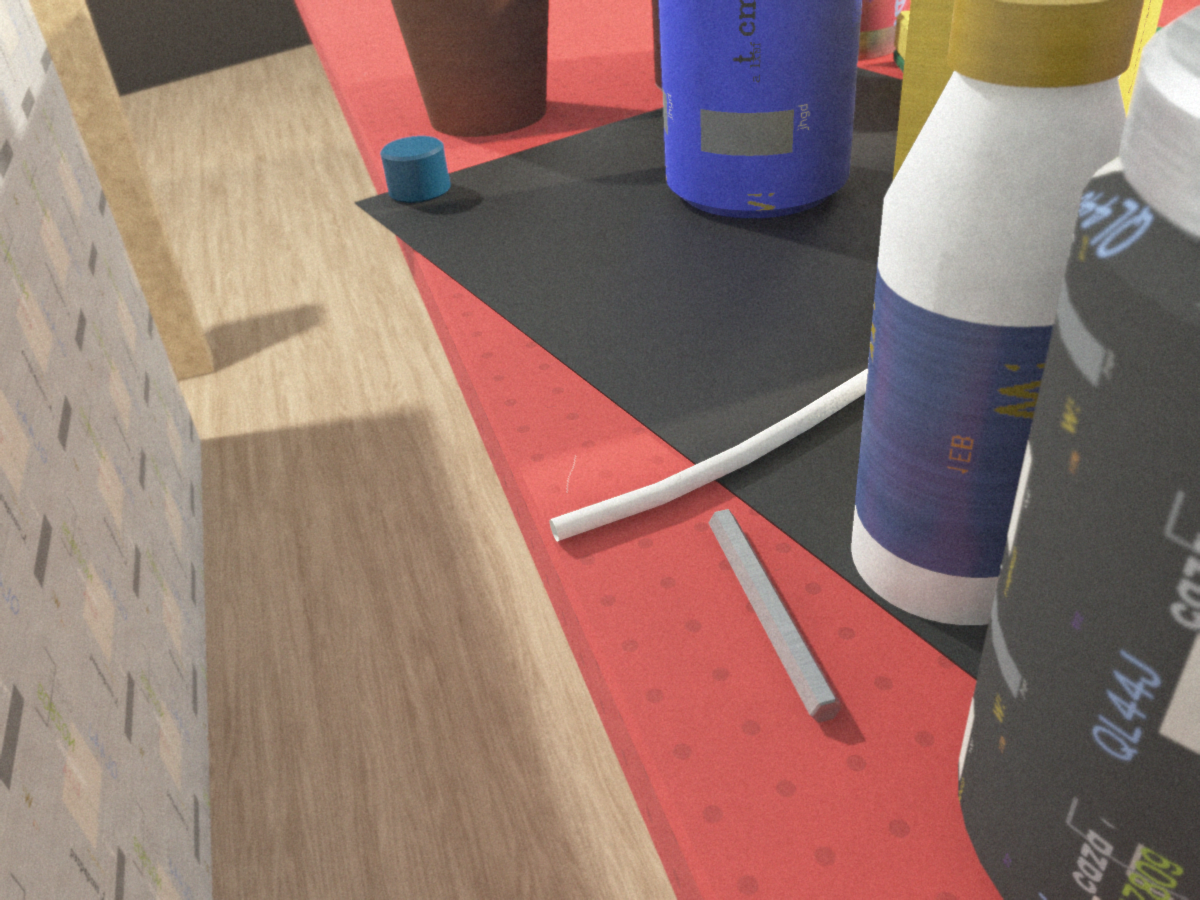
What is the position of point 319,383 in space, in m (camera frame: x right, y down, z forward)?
(-0.491, -0.116, 1.769)

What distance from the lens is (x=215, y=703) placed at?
1.205 metres

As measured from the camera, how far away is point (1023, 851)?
6.39 inches

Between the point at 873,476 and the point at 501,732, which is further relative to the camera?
the point at 501,732

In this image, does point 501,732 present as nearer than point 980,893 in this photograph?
No

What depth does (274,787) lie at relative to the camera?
3.617 feet

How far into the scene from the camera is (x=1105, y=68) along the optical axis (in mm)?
166

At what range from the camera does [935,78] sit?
0.321 metres

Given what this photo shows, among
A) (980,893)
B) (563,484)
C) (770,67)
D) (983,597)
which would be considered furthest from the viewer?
(770,67)

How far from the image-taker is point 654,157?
475 mm

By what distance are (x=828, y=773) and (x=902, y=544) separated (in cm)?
5.4

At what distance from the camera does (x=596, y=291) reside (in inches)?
14.68

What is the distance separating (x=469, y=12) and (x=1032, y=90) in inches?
14.34

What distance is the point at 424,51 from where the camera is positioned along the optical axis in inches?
19.51

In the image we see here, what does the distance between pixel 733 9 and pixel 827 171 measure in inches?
2.99

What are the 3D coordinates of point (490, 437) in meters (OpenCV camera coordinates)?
(-0.035, -0.004, 0.324)

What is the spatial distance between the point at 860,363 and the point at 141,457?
108.6 cm
